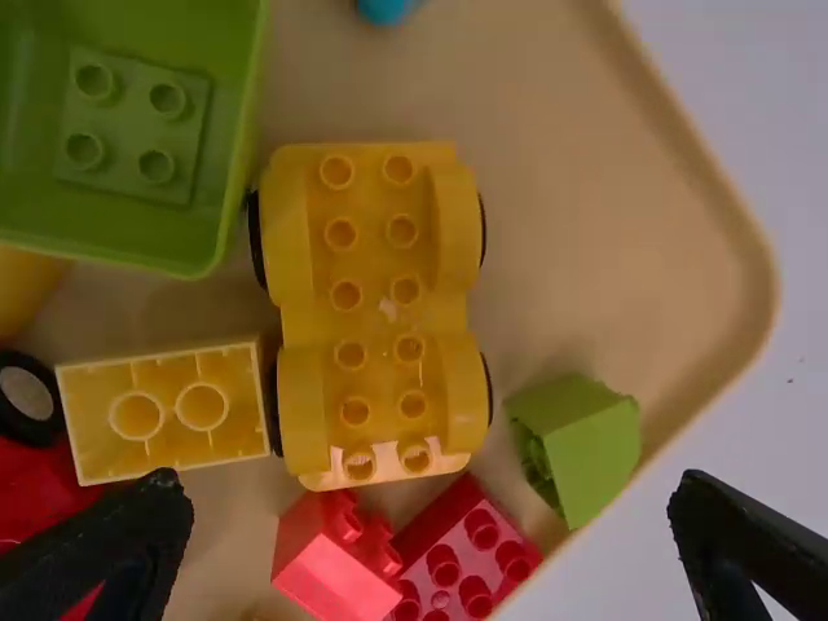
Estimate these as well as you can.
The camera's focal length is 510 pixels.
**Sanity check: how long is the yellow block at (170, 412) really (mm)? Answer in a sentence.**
A ruler laid along the yellow block at (170, 412) would read about 48 millimetres.

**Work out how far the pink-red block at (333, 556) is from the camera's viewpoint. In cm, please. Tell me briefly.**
The depth of the pink-red block at (333, 556) is 13.6 centimetres.

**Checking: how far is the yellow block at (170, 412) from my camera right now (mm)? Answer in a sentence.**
The distance from the camera to the yellow block at (170, 412) is 134 millimetres.

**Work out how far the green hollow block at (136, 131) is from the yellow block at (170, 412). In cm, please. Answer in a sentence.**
Between the green hollow block at (136, 131) and the yellow block at (170, 412), the distance is 7.2 centimetres.

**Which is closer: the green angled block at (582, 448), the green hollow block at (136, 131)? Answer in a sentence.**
Of the green angled block at (582, 448) and the green hollow block at (136, 131), the shallower in depth is the green hollow block.

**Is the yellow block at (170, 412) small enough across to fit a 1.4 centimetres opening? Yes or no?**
no

